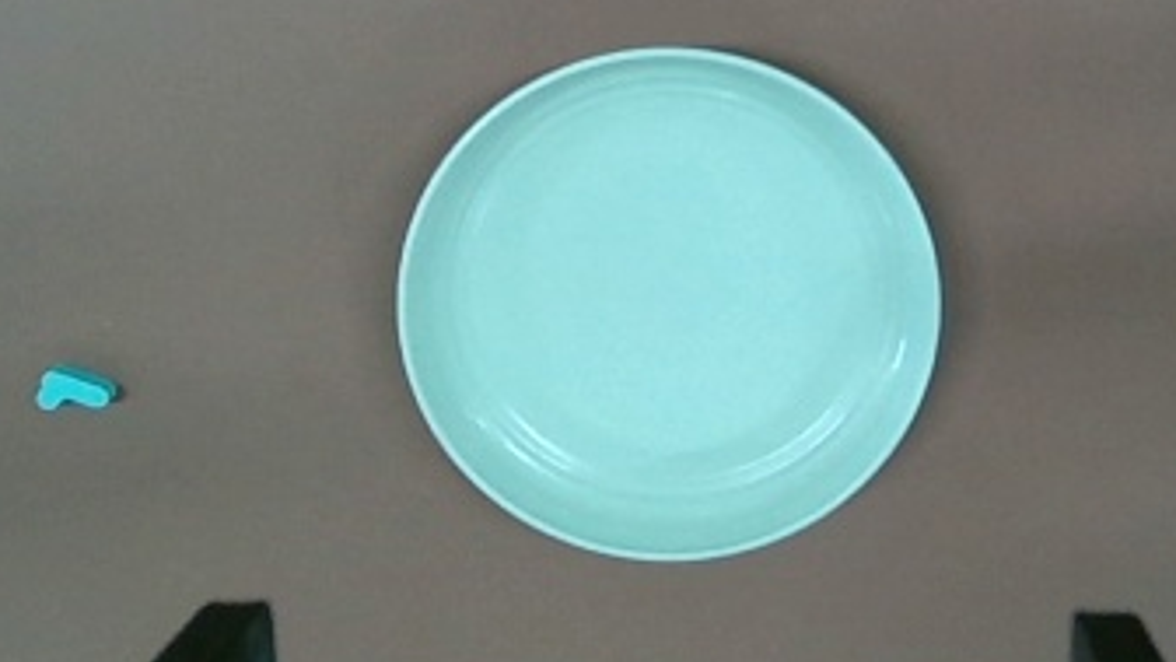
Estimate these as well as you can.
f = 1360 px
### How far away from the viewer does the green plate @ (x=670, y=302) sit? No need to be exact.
0.52 m

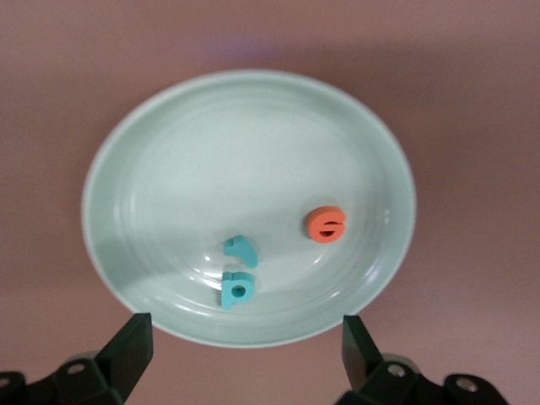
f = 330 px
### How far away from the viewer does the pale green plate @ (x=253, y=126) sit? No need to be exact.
0.19 m

